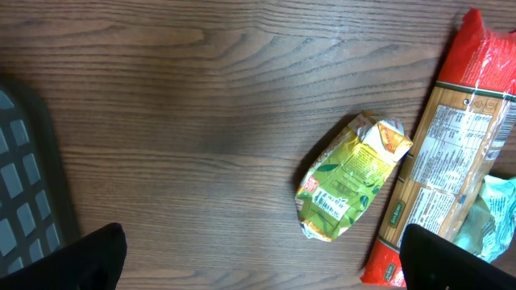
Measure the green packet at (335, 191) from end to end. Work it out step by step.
Actual size ≈ 13.6 cm
Edge pixels: (305, 234), (388, 118)
Apparent size = √((388 - 305)² + (234 - 118)²) = 143 px
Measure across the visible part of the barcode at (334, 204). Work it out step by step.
Actual size ≈ 3.5 cm
Edge pixels: (317, 192), (344, 212)
Apparent size = √((344 - 317)² + (212 - 192)²) = 34 px
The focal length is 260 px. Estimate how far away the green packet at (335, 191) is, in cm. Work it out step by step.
Depth = focal length · actual size / apparent size = 260 · 13.6 / 143 = 24.7 cm
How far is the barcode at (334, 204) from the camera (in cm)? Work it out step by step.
Depth = focal length · actual size / apparent size = 260 · 3.5 / 34 = 26.8 cm
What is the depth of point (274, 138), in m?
0.282
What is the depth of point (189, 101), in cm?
26.8
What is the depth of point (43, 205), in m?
0.244
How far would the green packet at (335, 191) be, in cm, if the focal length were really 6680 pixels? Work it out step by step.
Depth = focal length · actual size / apparent size = 6680 · 13.6 / 143 = 635.3 cm
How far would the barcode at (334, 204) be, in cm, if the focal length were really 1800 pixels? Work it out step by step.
Depth = focal length · actual size / apparent size = 1800 · 3.5 / 34 = 185.3 cm
